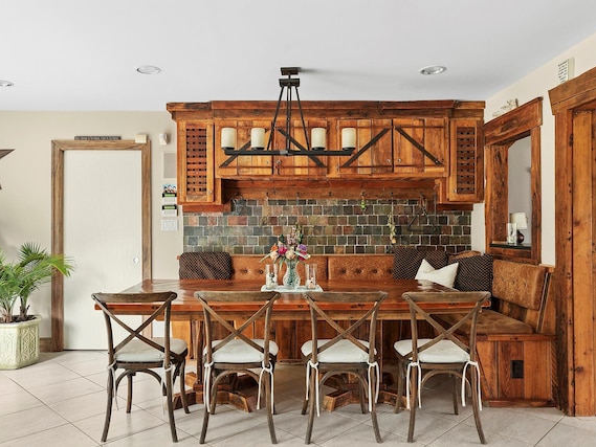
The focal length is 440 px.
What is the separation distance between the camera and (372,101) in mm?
4279

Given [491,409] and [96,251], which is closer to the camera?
[491,409]

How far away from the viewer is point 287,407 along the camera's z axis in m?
3.08

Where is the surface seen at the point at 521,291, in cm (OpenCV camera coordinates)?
(168, 51, 336)

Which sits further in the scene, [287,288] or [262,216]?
[262,216]

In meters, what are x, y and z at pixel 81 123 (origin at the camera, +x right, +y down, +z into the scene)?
(-2.26, -1.05, 4.60)

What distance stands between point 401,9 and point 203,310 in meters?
2.06

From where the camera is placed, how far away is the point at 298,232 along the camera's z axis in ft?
15.4

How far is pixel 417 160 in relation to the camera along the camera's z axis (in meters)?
4.33

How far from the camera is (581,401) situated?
294cm

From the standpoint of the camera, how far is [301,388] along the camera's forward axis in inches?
137

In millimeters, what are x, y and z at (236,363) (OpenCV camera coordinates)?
(-369, 836, 2636)

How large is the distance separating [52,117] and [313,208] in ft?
9.45

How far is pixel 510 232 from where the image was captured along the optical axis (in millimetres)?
3965

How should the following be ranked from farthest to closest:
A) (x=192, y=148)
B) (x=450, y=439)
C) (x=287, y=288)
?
(x=192, y=148) > (x=287, y=288) > (x=450, y=439)

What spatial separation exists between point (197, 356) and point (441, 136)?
119 inches

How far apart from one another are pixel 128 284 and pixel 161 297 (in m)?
2.29

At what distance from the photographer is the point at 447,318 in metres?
3.80

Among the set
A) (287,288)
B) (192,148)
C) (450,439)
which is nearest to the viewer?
(450,439)

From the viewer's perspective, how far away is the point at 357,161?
4328mm

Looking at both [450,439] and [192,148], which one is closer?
[450,439]

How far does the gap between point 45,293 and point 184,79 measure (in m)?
2.72

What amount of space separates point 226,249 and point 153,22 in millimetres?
2579
